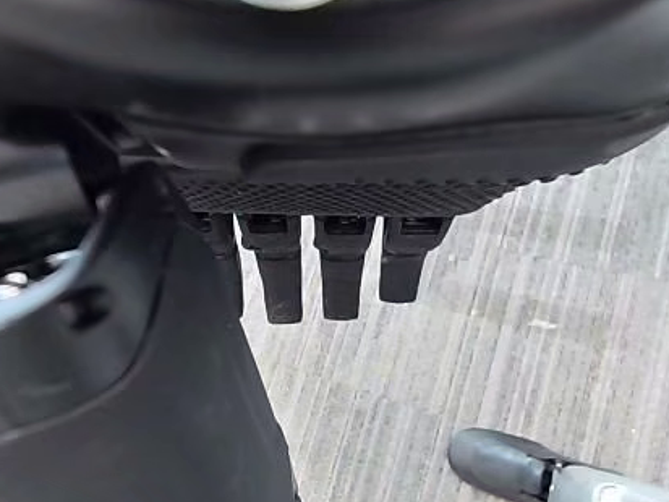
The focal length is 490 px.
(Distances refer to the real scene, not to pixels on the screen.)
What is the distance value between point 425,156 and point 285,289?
0.325 feet

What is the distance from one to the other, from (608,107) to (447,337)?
65.7cm

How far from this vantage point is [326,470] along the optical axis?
0.721m

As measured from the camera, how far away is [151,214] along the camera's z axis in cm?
6.3

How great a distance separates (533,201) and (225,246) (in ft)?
2.077

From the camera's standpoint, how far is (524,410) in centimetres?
64.1

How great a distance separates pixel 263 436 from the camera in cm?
8.5

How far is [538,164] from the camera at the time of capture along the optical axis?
7.0 centimetres

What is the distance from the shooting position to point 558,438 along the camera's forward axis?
0.621 metres

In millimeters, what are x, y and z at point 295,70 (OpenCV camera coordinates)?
(-4, -19, 52)

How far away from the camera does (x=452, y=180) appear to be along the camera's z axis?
0.075 m

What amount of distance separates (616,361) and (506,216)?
0.755 ft

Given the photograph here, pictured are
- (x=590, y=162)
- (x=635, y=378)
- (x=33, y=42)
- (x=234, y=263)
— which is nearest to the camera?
(x=33, y=42)

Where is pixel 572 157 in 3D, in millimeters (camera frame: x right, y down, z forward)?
(34, -13, 70)

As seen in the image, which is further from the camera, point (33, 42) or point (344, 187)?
point (344, 187)

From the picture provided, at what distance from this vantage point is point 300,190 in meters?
0.082

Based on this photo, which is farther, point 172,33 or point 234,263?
point 234,263

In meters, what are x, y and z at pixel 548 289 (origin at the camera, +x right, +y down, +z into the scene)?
(0.286, 0.051, 0.657)

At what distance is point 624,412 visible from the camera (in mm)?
601

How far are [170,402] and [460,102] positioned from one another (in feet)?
0.171

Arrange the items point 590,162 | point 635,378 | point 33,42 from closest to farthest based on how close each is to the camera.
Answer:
point 33,42, point 590,162, point 635,378

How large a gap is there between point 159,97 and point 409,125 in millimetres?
29

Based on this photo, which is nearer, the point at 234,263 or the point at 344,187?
the point at 344,187
